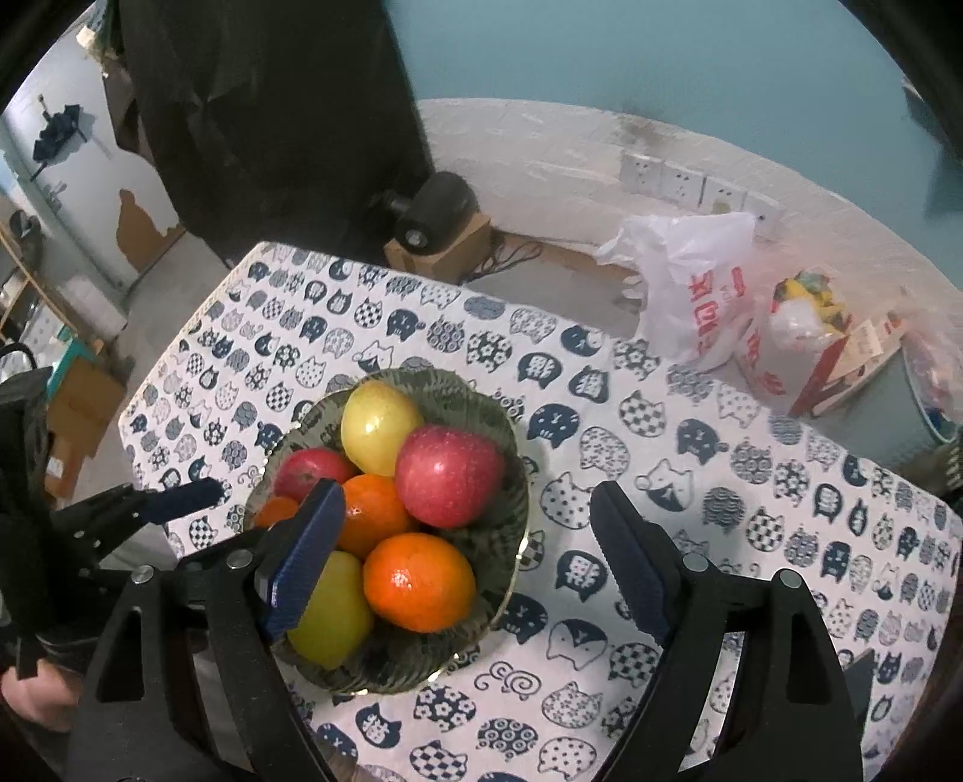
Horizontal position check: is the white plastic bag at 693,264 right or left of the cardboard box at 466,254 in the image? right
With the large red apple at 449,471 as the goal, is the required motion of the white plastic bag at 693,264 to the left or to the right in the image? left
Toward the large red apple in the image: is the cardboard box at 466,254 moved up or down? down
